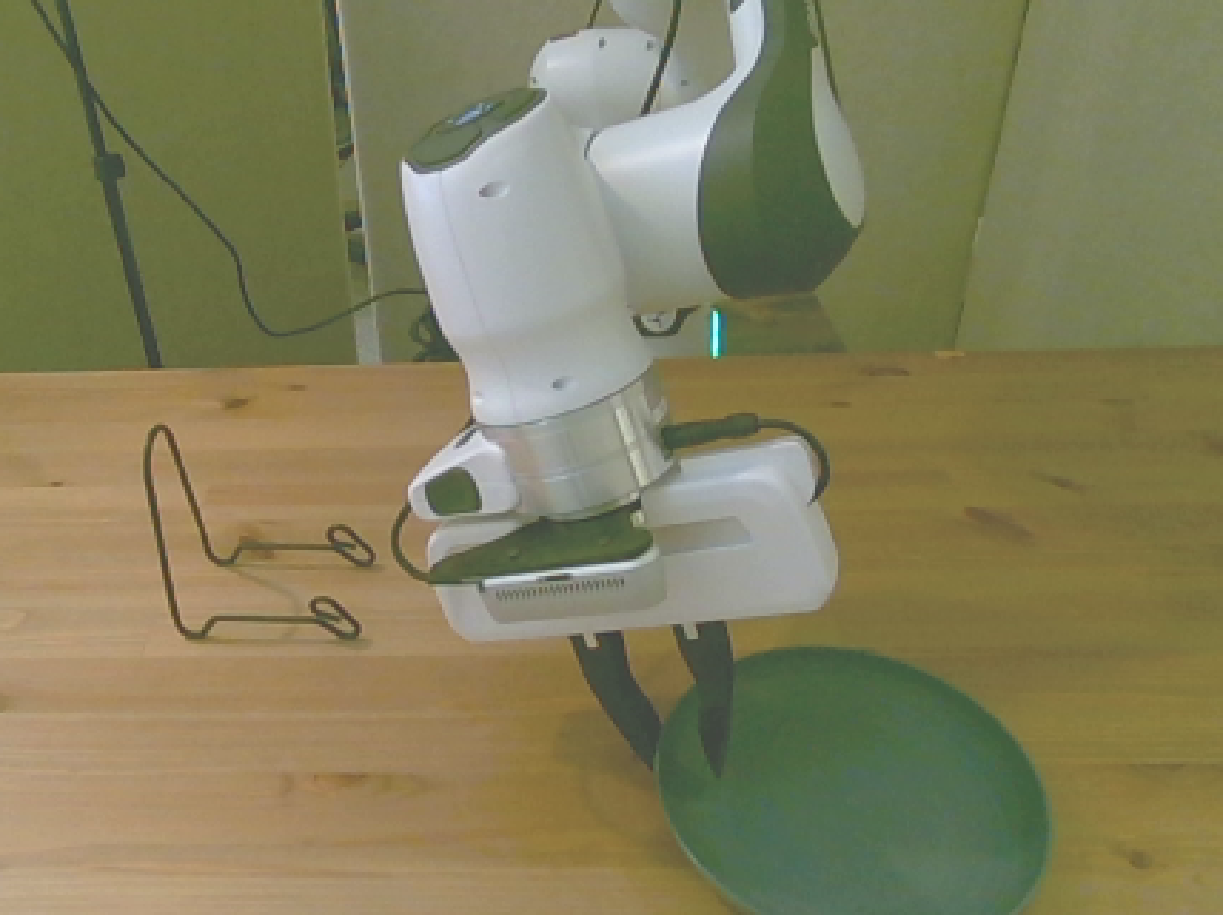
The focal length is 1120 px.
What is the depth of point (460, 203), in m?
0.456
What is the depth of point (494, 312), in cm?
46.8
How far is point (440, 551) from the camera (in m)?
0.563
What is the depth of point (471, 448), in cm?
52.8
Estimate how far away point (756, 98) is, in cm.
48.2
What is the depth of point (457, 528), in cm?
54.8
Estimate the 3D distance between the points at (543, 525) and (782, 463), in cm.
11.6
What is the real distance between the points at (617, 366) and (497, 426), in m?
0.060
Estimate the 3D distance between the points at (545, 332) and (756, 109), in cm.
13.2
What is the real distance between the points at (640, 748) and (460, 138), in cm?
32.5
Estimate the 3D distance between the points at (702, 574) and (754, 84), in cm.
22.1
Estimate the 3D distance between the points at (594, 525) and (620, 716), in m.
0.127
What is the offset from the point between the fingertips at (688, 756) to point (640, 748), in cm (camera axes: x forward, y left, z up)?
-0.4, 2.6, 0.6
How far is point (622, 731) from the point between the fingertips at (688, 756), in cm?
3.9
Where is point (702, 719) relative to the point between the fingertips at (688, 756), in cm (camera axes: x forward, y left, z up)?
-2.9, -0.2, 2.7
